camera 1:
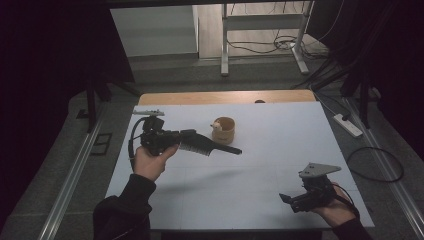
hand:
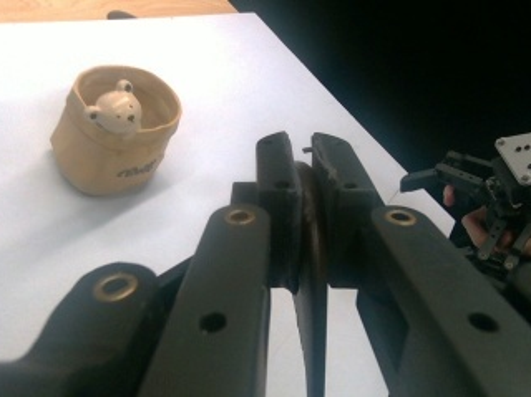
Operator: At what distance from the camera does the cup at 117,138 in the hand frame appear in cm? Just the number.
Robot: 24.2
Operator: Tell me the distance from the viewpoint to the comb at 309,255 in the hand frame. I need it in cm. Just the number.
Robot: 9.3
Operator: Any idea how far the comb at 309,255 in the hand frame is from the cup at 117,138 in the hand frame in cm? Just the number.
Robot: 19.7
